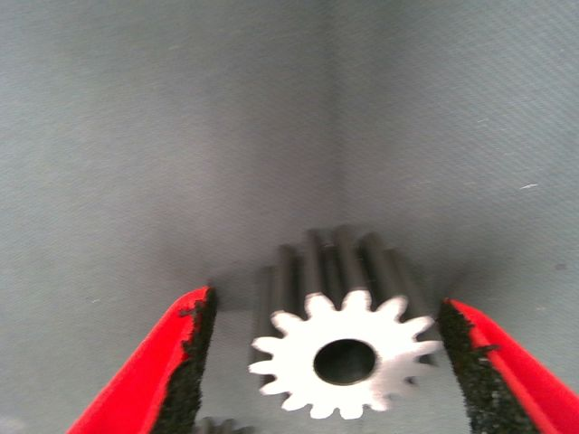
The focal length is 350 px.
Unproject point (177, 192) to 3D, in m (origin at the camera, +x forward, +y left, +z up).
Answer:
(0.080, 0.027, 0.007)

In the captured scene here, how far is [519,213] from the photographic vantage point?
0.085 metres

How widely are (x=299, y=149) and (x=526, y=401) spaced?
6.4 cm

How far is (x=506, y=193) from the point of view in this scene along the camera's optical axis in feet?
0.271

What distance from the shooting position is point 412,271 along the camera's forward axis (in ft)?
0.307

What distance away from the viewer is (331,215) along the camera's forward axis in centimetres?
8.4

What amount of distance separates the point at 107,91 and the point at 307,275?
5.5cm

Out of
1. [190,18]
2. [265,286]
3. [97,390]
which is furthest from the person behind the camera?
[97,390]

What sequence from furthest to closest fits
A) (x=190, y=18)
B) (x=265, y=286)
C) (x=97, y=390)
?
(x=97, y=390) > (x=265, y=286) > (x=190, y=18)

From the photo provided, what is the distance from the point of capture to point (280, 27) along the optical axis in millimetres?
65

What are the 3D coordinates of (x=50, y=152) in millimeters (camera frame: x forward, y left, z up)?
(75, 53, 15)

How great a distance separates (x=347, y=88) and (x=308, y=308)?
0.146ft

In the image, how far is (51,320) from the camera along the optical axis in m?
0.098

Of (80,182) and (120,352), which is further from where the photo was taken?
(120,352)

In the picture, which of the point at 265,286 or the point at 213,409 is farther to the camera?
the point at 213,409

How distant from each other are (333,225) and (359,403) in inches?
1.65

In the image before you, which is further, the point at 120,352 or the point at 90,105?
the point at 120,352

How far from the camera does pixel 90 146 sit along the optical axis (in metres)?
0.075

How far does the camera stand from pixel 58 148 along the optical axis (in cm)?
7.5

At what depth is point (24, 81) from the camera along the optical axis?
68 millimetres

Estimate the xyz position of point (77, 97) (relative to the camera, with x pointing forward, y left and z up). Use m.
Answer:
(0.070, 0.044, 0.025)

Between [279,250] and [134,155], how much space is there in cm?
3.9

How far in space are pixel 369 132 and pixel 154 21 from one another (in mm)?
47
